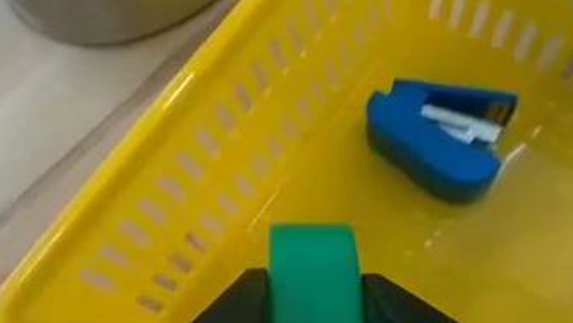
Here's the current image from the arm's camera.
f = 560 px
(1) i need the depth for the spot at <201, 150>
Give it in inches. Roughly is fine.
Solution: 5 inches from the camera.
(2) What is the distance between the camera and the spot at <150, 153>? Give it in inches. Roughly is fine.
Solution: It's 5 inches away.
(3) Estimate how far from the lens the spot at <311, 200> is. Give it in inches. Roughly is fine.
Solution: Roughly 7 inches from the viewpoint.
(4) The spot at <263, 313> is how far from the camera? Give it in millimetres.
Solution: About 87 millimetres.
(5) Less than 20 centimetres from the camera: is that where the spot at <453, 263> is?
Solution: Yes.
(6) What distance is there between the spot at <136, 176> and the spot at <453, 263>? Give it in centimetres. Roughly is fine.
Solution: Around 9 centimetres, point to point.
